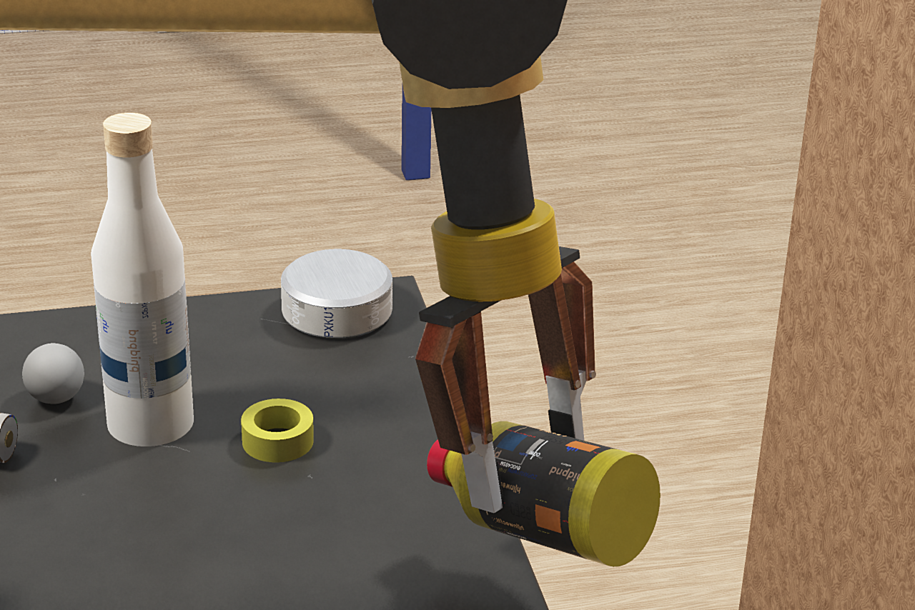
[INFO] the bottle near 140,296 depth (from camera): 118 centimetres
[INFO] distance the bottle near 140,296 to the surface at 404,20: 34 centimetres
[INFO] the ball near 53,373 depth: 126 centimetres
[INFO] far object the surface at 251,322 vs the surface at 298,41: the surface at 298,41
